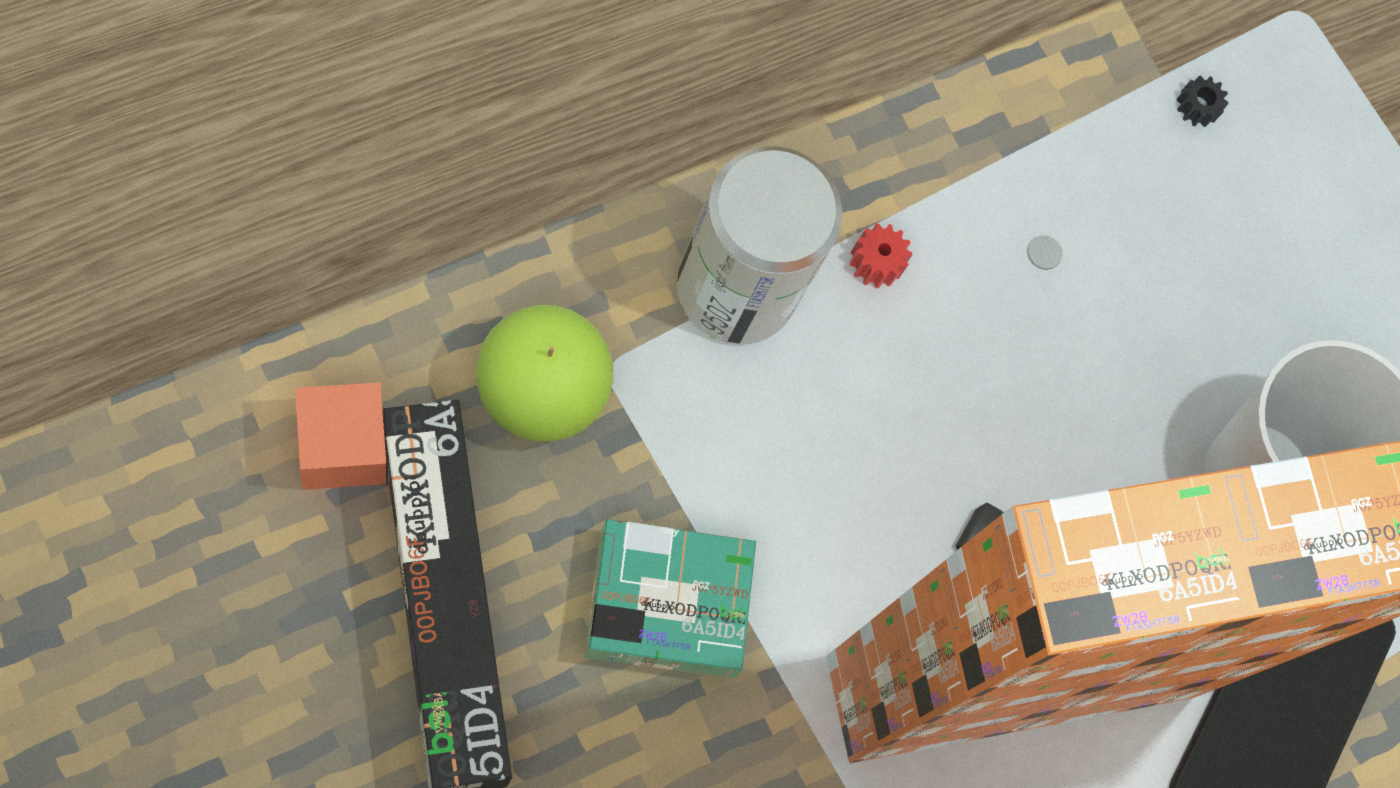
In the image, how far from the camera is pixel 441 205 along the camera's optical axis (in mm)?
1935

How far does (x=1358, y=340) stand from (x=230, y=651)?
638mm

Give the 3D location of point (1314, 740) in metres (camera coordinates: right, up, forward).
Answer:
(0.322, -0.182, 1.107)

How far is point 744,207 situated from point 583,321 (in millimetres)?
107

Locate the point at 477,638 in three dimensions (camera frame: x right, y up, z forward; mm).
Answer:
(-108, -118, 1022)

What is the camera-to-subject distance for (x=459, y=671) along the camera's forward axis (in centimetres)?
101.6

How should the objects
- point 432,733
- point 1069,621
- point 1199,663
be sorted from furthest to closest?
1. point 432,733
2. point 1199,663
3. point 1069,621

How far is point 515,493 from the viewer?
1.090 metres

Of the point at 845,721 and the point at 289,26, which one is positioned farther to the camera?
the point at 289,26

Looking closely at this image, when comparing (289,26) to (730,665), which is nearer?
(730,665)

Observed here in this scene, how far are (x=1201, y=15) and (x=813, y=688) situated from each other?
1238 millimetres

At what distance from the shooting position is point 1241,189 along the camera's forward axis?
120.2cm

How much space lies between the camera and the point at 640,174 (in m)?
1.973

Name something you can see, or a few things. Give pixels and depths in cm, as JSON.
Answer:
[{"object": "box", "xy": [1126, 601], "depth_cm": 76.7}, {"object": "can", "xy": [758, 244], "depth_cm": 101.6}]

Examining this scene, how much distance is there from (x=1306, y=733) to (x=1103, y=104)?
367 millimetres

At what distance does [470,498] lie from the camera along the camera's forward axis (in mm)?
1041

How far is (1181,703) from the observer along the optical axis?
1.110 m

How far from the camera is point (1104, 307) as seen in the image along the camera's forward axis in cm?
116.9
